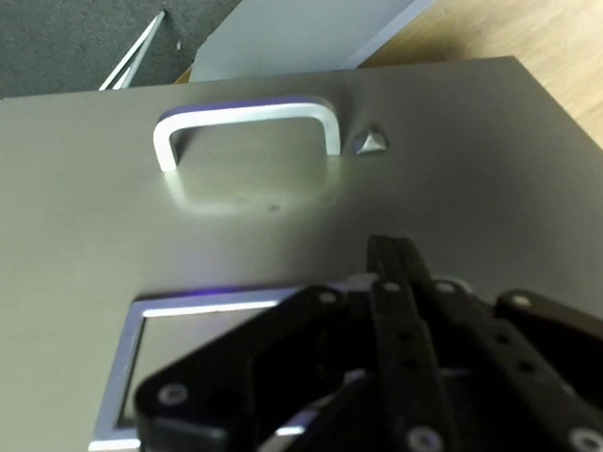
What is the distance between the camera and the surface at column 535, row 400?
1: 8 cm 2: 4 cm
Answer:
1
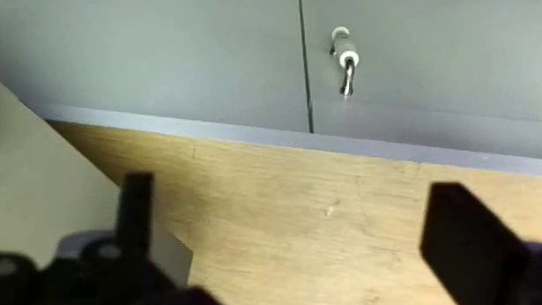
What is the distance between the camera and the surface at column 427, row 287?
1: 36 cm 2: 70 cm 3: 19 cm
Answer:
1
